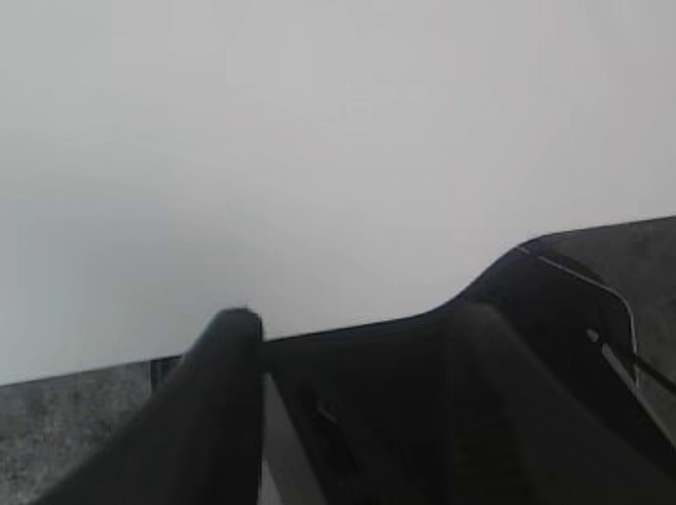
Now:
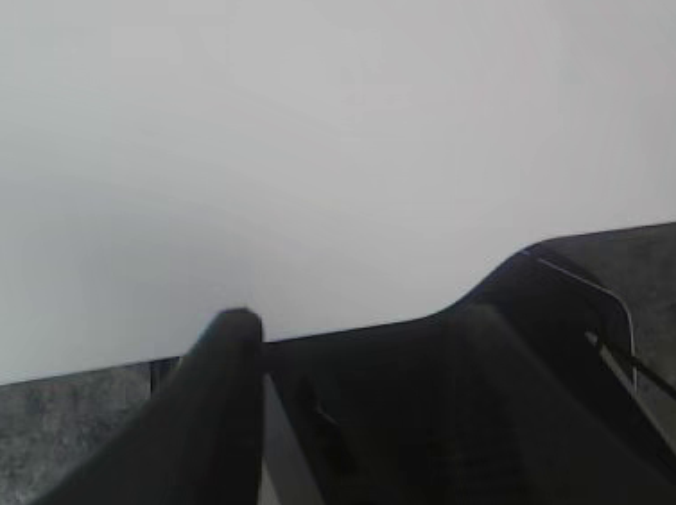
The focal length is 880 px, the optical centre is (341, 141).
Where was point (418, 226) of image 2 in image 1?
[415, 224]
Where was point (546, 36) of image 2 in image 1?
[541, 33]
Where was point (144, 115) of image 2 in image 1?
[140, 116]
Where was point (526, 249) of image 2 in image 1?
[522, 246]
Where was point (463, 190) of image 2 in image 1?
[460, 188]
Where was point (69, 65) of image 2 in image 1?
[64, 66]
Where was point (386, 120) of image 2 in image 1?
[382, 119]
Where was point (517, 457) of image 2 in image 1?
on the gripper
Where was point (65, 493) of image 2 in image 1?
on the gripper
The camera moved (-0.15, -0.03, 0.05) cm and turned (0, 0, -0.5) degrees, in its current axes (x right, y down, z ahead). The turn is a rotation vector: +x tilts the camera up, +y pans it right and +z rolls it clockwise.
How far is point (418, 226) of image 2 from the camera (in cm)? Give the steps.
In image 1: (415, 224)
Lens distortion: small
Corrected for the turn = (415, 224) rotated by (0, 0, 0.5) degrees = (414, 225)
Disparity in x = 414 − 418 = -4 px, too small to triangulate
Depth by eye ≈ 35.8 cm
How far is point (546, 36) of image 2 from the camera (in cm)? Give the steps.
In image 1: (541, 33)
Lens distortion: small
Corrected for the turn = (541, 33) rotated by (0, 0, 0.5) degrees = (542, 35)
Disparity in x = 542 − 546 = -4 px, too small to triangulate
Depth by eye ≈ 37.3 cm
